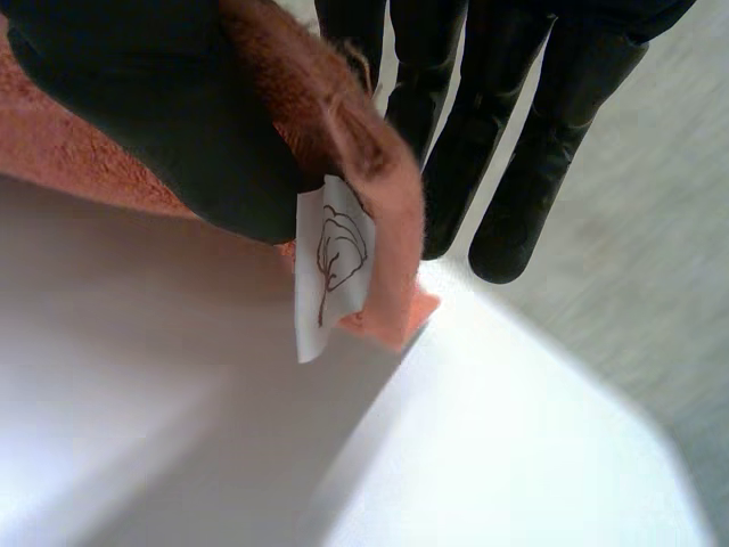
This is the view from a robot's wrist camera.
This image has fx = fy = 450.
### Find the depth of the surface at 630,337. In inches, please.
23.8 inches

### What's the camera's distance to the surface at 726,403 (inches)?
22.7 inches

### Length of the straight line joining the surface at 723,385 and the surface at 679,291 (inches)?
5.4 inches

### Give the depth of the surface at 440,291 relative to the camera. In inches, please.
22.6 inches

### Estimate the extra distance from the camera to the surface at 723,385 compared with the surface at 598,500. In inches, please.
7.4 inches

